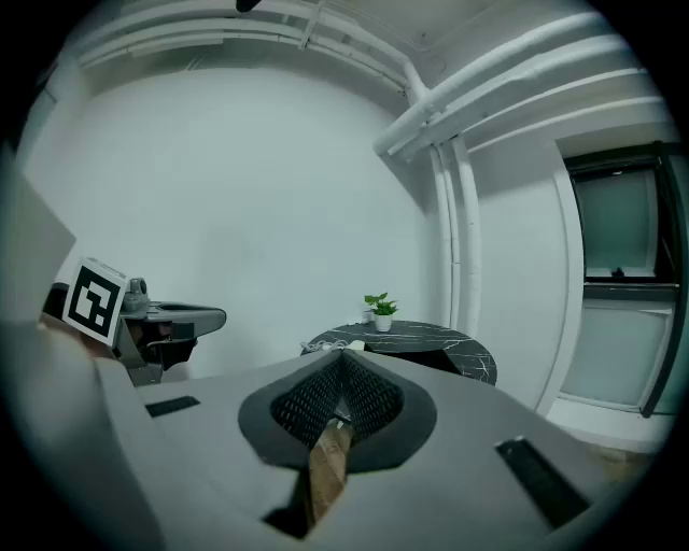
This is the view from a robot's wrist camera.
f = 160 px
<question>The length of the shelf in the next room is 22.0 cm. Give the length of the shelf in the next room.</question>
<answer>The shelf in the next room is 22.0 cm long.</answer>
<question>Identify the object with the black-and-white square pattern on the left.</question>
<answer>It is a fiducial marker tag, like those used for camera tracking.</answer>
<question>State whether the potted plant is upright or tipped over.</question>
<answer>Upright.</answer>
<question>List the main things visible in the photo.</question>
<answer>A gripper, a dark round table, a green item of decor in a white pot, white pipes, a window and a black-and-white tag are in view.</answer>
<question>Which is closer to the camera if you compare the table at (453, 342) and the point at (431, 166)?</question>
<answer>The table at (453, 342).</answer>
